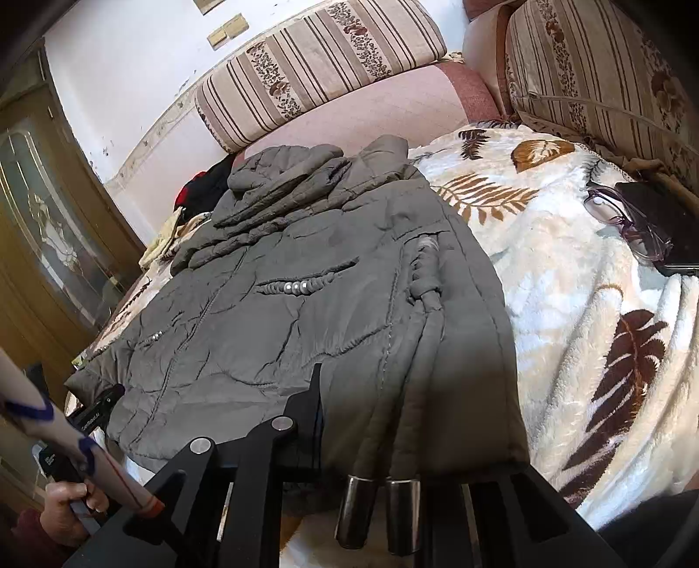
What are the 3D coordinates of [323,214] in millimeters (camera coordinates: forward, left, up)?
(324, 27, 109)

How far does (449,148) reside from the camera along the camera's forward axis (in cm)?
42.1

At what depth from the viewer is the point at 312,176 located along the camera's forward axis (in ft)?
1.16

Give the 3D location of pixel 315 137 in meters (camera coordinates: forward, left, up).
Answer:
(0.607, 0.078, 0.429)

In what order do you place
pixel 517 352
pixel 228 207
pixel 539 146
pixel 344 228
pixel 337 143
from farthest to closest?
pixel 337 143
pixel 228 207
pixel 539 146
pixel 344 228
pixel 517 352

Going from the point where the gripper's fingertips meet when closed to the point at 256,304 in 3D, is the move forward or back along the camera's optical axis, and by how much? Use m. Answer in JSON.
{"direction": "forward", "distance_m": 0.096}

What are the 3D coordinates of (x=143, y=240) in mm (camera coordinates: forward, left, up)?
(1177, 1144, 345)

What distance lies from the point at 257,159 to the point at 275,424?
52.4 cm

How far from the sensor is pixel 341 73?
53.7cm

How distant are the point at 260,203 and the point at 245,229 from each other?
5.1cm

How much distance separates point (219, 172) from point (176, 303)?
0.73 meters

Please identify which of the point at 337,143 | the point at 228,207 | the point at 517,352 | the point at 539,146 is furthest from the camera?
the point at 337,143

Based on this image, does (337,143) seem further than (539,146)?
Yes

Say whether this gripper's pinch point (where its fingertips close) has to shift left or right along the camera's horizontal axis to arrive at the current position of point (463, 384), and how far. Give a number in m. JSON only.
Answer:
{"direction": "right", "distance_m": 0.035}

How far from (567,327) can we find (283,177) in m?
0.38

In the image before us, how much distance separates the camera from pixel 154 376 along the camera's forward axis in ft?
0.70

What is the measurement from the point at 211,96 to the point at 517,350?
3.145 ft

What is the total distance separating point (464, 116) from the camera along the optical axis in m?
0.49

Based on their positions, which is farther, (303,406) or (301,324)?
(301,324)

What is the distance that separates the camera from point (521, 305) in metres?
0.14

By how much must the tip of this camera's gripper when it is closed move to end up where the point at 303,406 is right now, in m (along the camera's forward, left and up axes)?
(-0.041, 0.016, 0.000)

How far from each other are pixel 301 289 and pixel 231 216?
0.27m

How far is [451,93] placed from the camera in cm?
47.4

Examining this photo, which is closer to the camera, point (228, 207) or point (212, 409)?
point (212, 409)

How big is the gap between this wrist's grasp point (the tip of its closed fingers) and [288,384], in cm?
3.4

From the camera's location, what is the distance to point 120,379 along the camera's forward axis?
10.06 inches

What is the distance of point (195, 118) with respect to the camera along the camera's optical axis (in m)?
0.79
